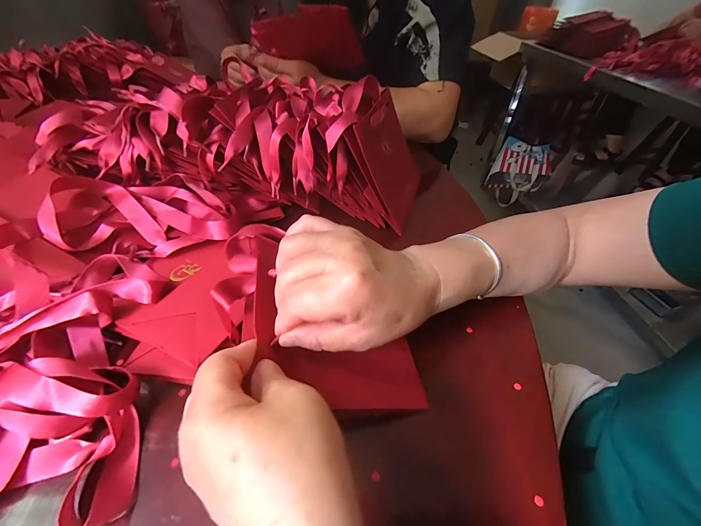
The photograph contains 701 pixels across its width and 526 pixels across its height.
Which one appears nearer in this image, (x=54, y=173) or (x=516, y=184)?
(x=54, y=173)

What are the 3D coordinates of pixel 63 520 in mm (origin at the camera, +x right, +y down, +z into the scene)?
(-160, 143, 169)

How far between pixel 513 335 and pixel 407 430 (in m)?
0.13

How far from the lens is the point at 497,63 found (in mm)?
2005

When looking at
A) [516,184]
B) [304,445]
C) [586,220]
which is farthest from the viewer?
[516,184]

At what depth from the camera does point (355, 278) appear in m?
0.17

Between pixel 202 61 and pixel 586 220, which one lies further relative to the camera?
pixel 202 61

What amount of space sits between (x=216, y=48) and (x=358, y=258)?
4.012ft

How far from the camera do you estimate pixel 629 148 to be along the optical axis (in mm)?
2014

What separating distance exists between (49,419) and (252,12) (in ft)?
4.48

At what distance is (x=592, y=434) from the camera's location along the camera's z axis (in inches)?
13.38

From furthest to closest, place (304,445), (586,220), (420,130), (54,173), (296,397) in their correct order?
(420,130) → (54,173) → (586,220) → (296,397) → (304,445)

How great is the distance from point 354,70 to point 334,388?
20.59 inches

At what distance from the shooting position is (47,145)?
0.36 metres

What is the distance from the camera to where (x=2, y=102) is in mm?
592

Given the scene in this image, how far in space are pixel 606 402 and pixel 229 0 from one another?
4.778 ft

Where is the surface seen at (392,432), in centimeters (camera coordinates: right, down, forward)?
(3.2, 12.6, 22.7)

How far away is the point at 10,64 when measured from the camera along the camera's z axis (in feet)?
2.03

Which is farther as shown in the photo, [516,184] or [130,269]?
[516,184]

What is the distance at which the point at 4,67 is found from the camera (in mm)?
624

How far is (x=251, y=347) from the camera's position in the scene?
0.18 meters

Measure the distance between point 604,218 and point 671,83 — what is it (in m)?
1.54

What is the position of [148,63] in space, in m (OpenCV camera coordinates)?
(-0.444, -0.437, 0.666)
